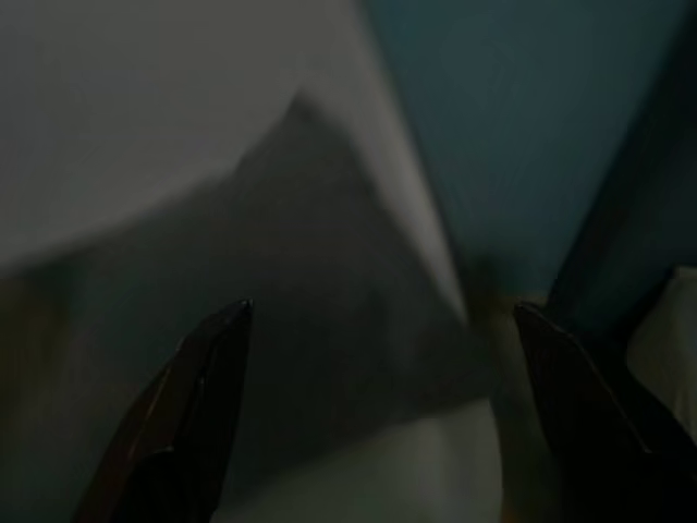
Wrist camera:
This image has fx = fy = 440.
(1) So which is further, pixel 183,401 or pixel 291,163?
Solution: Pixel 291,163.
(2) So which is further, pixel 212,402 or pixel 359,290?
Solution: Pixel 359,290.
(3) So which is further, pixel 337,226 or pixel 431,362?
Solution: Pixel 337,226.
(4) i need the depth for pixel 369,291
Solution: About 11.1 in.
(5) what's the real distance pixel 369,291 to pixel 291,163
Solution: About 5.2 in.
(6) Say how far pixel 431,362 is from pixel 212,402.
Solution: About 8.1 in.
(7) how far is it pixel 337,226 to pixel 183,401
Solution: About 9.5 in.
